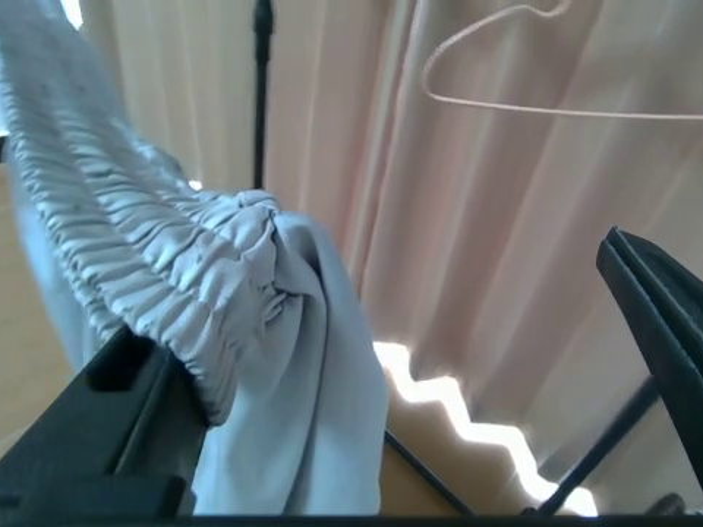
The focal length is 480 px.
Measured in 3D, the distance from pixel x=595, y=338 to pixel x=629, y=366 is 0.082 meters.
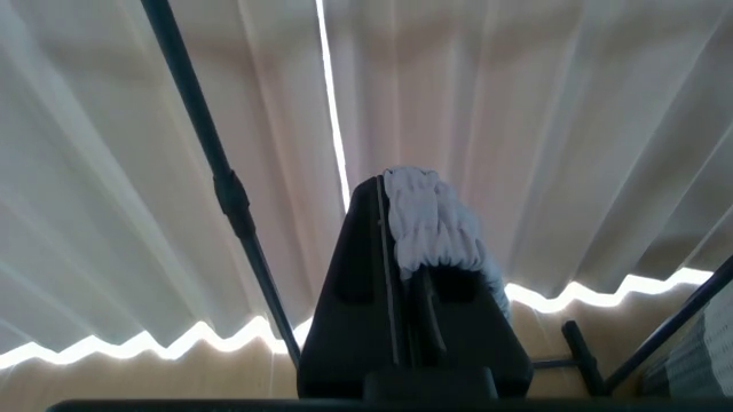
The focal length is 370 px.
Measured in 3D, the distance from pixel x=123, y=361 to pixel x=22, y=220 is 0.572 meters.
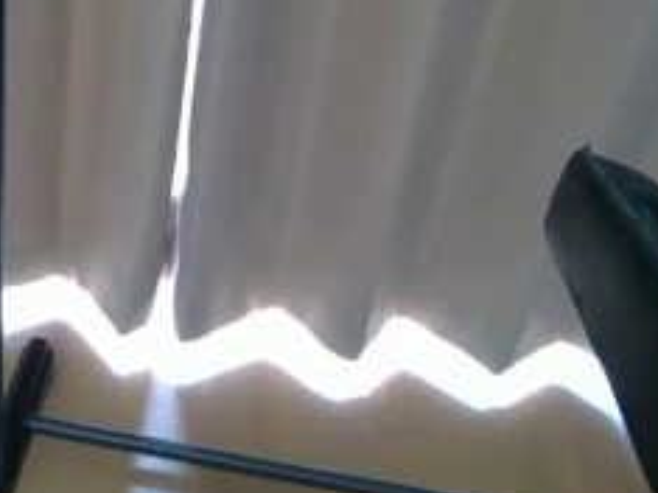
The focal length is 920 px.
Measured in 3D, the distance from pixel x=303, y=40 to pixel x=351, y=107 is 0.091 meters.
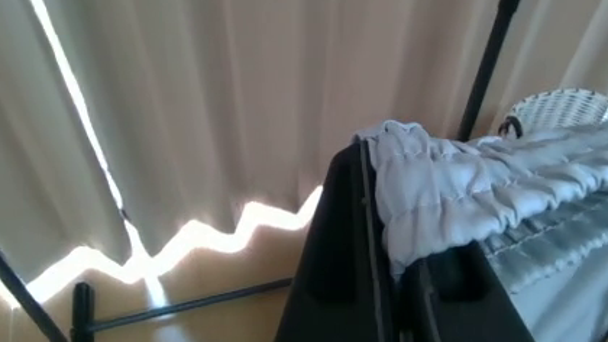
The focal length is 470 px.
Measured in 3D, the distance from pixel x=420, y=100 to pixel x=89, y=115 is 0.732 meters.
